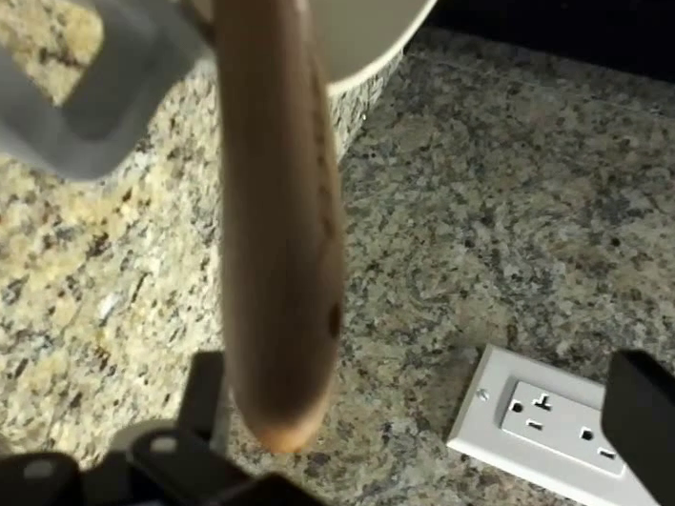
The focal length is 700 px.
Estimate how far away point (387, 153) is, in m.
0.50
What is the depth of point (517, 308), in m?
0.44
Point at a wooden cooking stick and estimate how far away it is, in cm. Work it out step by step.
Location: (283, 223)
Edges: (222, 209), (339, 205)
Size in pixels = sqrt((339 - 222)^2 + (209 - 205)^2) = 117 px
Real size: about 2.0 cm
Depth = focal length * real size / size in pixels = 700 * 2.0 / 117 = 12.0 cm
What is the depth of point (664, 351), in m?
0.41
